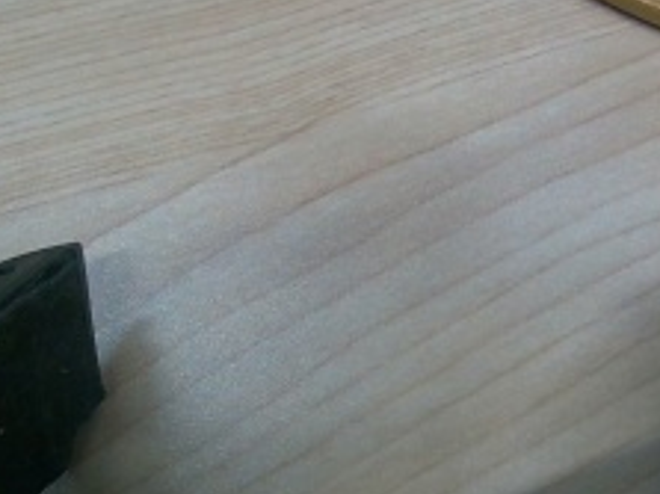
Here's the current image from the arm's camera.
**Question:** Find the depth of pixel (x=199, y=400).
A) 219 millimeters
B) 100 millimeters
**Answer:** B

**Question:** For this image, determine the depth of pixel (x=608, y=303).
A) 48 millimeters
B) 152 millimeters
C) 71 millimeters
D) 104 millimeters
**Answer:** D

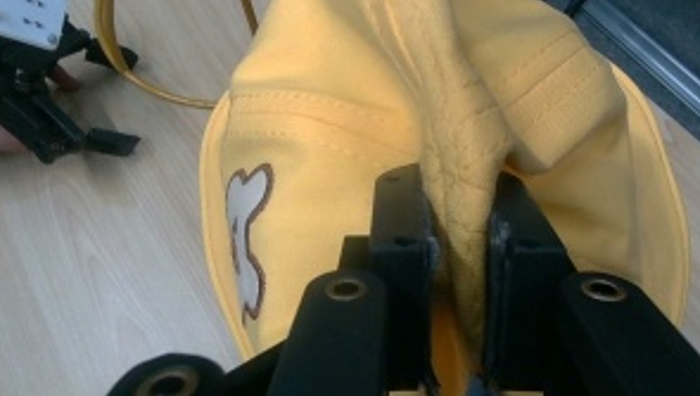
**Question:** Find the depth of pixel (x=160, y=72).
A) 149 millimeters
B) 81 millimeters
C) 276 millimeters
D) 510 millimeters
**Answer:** D

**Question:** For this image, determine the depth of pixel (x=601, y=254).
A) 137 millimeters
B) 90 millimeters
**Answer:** A

